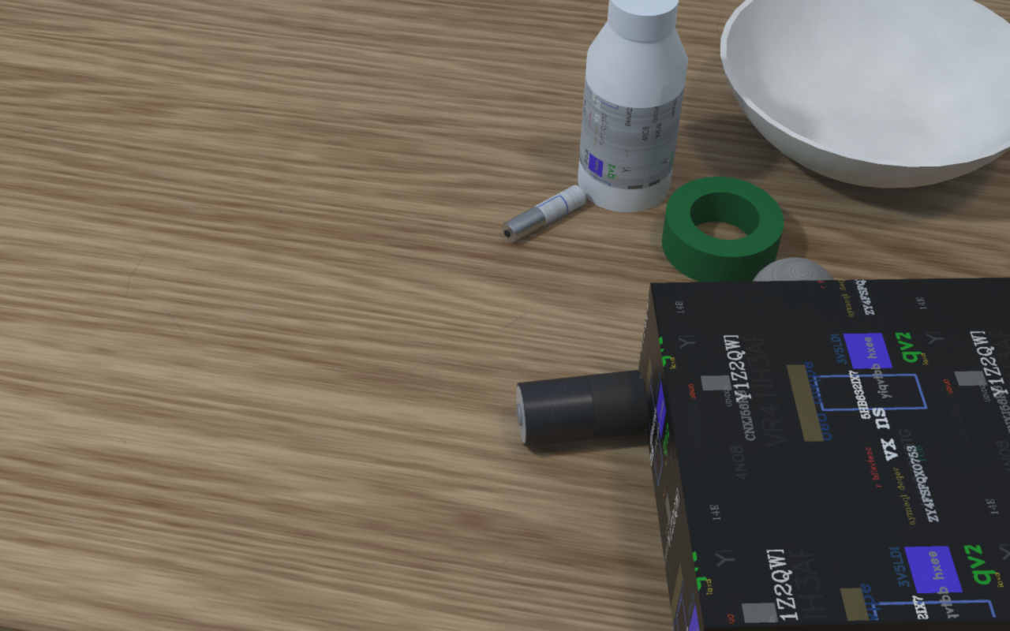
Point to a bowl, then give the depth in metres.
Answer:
[874, 85], 0.688 metres

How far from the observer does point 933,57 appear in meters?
0.683

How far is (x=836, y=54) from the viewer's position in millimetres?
694

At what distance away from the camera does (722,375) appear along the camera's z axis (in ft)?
1.585

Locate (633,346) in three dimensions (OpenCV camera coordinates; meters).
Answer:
(0.056, 0.014, 0.566)

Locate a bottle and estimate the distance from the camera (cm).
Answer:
[632,106], 57.8 cm

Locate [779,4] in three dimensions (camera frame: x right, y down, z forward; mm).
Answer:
(145, -164, 681)

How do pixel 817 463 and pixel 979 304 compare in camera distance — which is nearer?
pixel 817 463

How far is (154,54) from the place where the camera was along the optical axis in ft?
2.312

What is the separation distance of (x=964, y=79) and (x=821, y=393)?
274 mm

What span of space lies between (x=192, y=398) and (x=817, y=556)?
26.4 cm

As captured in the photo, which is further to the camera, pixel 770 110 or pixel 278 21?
pixel 278 21

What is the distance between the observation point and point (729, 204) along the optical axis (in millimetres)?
612

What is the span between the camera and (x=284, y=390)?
1.794ft

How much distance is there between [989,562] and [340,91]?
409 mm

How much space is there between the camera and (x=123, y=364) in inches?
21.85

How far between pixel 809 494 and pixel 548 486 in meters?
0.112

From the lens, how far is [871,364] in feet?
1.600

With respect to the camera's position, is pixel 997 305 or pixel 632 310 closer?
pixel 997 305
